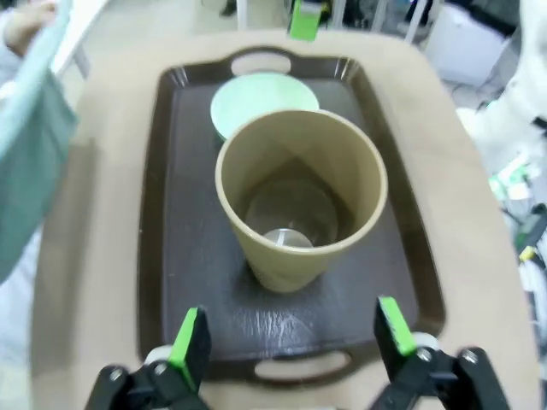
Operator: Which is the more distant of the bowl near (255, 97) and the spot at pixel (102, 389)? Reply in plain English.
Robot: The bowl near (255, 97), by depth.
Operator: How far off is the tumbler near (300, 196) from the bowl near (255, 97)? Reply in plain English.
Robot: Looks like 15.9cm.
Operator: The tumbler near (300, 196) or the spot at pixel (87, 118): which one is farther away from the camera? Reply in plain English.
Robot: The spot at pixel (87, 118) is further away.
